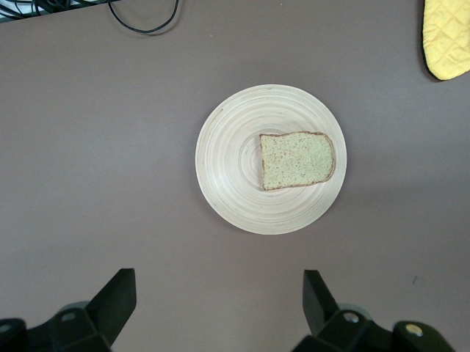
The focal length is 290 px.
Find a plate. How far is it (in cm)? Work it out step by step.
Position in the image: (229, 169)
Edges: (195, 159), (346, 159)
Apparent span = 346 - 195 = 151 px
Real span ~ 30.2 cm
Depth = focal length * real span / apparent span = 290 * 30.2 / 151 = 58.0 cm
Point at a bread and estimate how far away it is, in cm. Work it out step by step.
Position in the image: (297, 158)
Edges: (262, 162), (334, 157)
Apparent span = sqrt((334 - 262)**2 + (162 - 157)**2) = 72 px
Real span ~ 14.3 cm
Depth = focal length * real span / apparent span = 290 * 14.3 / 72 = 57.6 cm
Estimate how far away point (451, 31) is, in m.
0.547
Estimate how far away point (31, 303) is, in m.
0.672
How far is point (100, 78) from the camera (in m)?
0.608
